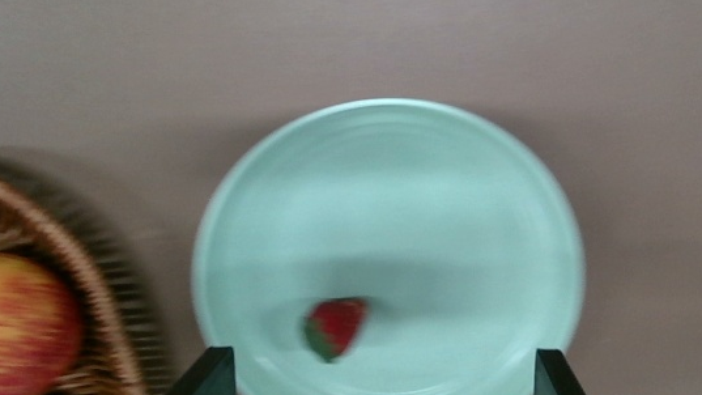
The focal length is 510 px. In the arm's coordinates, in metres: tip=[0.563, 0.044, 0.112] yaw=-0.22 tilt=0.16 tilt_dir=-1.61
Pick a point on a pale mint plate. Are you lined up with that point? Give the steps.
Pale mint plate: at (407, 204)
Going straight down, the gripper lands at: (393, 233)
Gap right in the image ≈ 0.009 m
Gap up in the image ≈ 0.016 m
Image right, in the arm's axes = (cos(yaw), sin(yaw)) = (cos(-0.22), sin(-0.22)) = (0.976, -0.218)
Image up, in the arm's axes = (-sin(yaw), cos(yaw)) = (0.218, 0.976)
Move = gap right × image right + gap up × image up = 0.009 × (0.976, -0.218) + 0.016 × (0.218, 0.976) = (0.012, 0.014) m
Goal = tip + move = (0.563, 0.044) + (0.012, 0.014) = (0.575, 0.058) m
Length of the move = √(0.012² + 0.014²) = 0.018 m
Lined up (within 0.02 m)? 0.018 < 0.02, so yes
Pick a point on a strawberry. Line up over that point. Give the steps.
Strawberry: at (334, 319)
Going straight down, the gripper lands at: (393, 233)
Gap right in the image ≈ -0.032 m
Gap up in the image ≈ -0.038 m
Image right, in the arm's axes = (cos(yaw), sin(yaw)) = (cos(-0.22), sin(-0.22)) = (0.976, -0.218)
Image up, in the arm's axes = (-sin(yaw), cos(yaw)) = (0.218, 0.976)
Move = gap right × image right + gap up × image up = -0.032 × (0.976, -0.218) + (-0.038) × (0.218, 0.976) = (-0.040, -0.030) m
Goal = tip + move = (0.563, 0.044) + (-0.040, -0.030) = (0.523, 0.014) m
Length of the move = √((-0.040)² + (-0.030)²) = 0.050 m
Lined up to begin with (within 0.02 m)? 0.050 ≥ 0.02, so no
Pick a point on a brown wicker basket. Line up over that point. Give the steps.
Brown wicker basket: at (122, 352)
Going straight down, the gripper lands at: (393, 233)
Gap right in the image ≈ -0.136 m
Gap up in the image ≈ -0.047 m
Image right, in the arm's axes = (cos(yaw), sin(yaw)) = (cos(-0.22), sin(-0.22)) = (0.976, -0.218)
Image up, in the arm's axes = (-sin(yaw), cos(yaw)) = (0.218, 0.976)
Move = gap right × image right + gap up × image up = -0.136 × (0.976, -0.218) + (-0.047) × (0.218, 0.976) = (-0.143, -0.016) m
Goal = tip + move = (0.563, 0.044) + (-0.143, -0.016) = (0.420, 0.028) m
Length of the move = √((-0.143)² + (-0.016)²) = 0.144 m
Lined up to begin with (within 0.02 m)? 0.144 ≥ 0.02, so no
